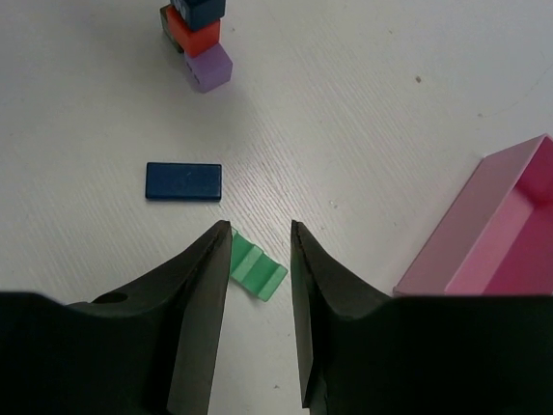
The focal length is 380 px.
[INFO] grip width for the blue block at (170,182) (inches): 1.1
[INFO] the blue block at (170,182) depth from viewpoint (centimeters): 30.2
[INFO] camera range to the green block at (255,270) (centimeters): 29.2
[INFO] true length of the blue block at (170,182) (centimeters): 5.9
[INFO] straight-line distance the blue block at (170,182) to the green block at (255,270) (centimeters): 9.7
